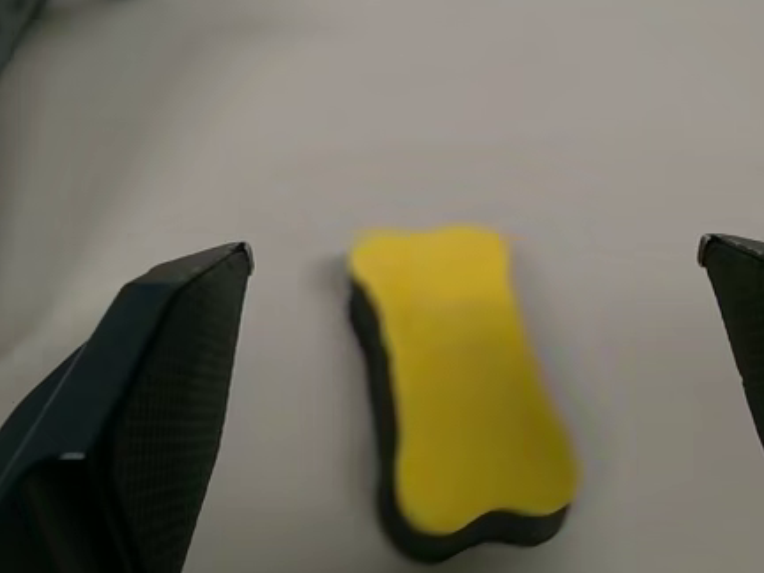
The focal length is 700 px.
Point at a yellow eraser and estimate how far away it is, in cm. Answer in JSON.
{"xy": [458, 381], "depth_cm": 14.4}
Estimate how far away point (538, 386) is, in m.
0.14
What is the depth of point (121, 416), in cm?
6.1
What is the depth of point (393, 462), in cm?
13.3
